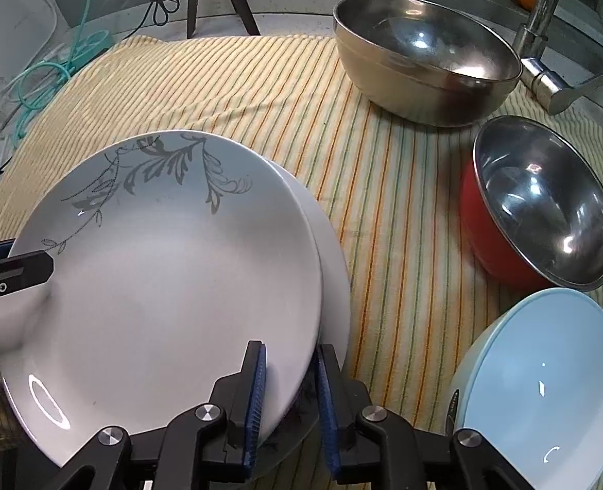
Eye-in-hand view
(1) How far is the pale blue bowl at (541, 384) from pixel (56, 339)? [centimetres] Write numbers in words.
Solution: Twenty-four centimetres
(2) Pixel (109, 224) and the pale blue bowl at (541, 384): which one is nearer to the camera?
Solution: The pale blue bowl at (541, 384)
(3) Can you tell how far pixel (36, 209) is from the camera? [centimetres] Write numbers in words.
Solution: Fourteen centimetres
